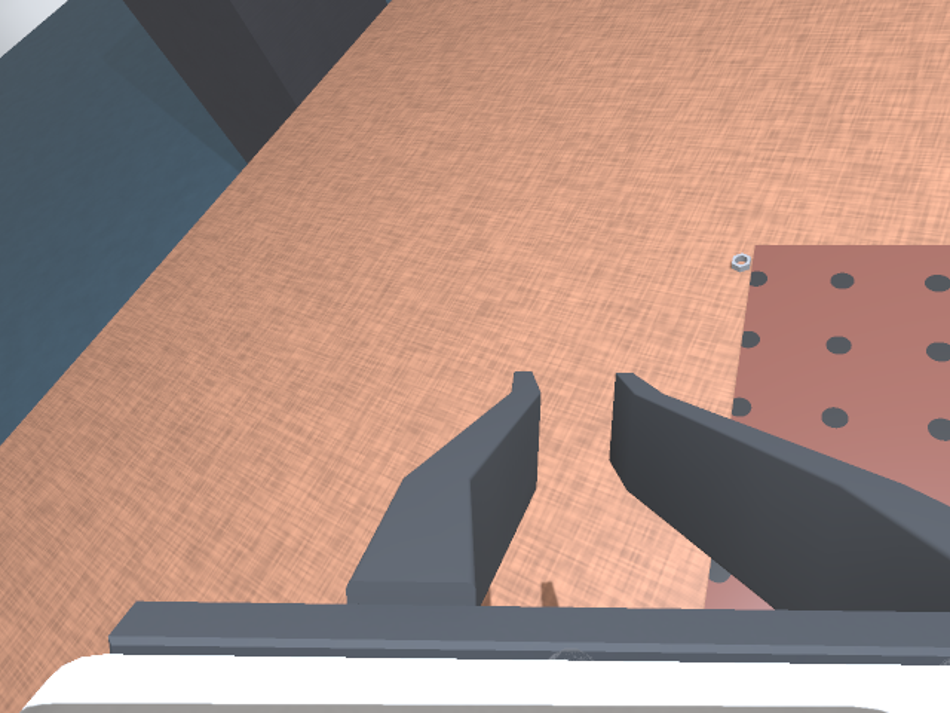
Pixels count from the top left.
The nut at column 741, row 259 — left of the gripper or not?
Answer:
No.
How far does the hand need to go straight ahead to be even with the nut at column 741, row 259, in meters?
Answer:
0.242 m.
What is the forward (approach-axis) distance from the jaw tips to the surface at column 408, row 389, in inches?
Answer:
10.2 in.
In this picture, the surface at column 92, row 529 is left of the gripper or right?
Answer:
Left.
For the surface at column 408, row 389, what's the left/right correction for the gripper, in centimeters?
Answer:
Left 5.9 cm.
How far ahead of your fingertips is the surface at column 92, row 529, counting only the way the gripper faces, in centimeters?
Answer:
26.4 cm.
